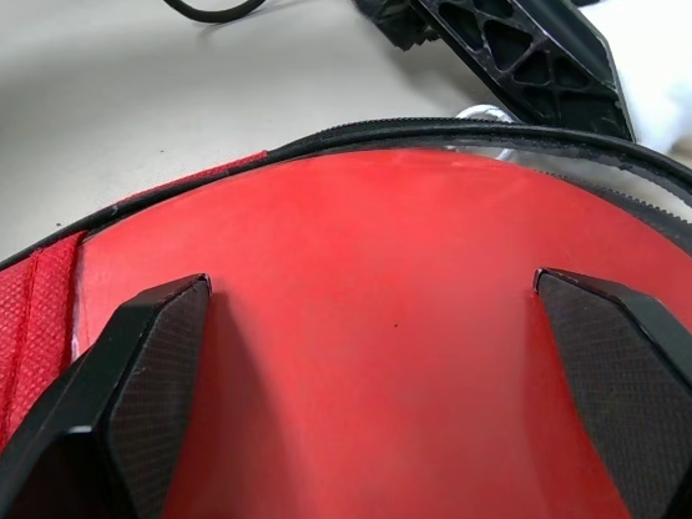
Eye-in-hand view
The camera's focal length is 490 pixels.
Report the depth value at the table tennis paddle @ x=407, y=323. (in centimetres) Roughly 10.1 centimetres from the viewpoint.
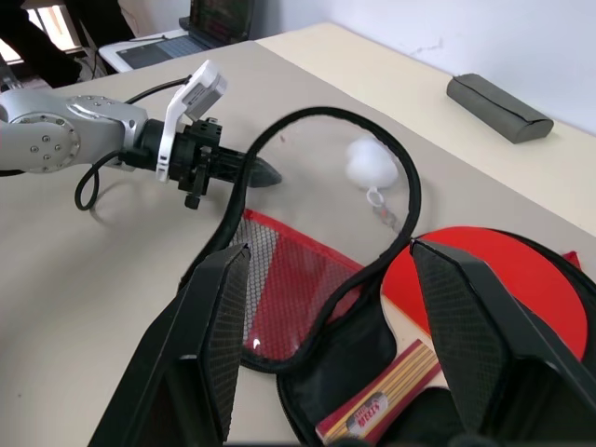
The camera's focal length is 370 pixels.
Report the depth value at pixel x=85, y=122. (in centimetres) Roughly 29.9 centimetres from the viewpoint.
